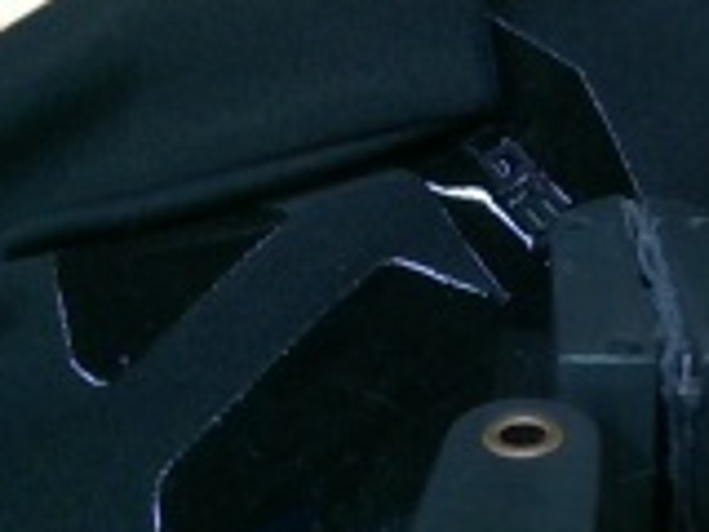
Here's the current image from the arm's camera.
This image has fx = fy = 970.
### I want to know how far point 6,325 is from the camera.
Estimated at 11.0 centimetres.

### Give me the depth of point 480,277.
The camera is 10.2 centimetres from point 480,277.

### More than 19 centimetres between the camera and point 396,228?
No.

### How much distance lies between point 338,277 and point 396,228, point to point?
~0.8 centimetres

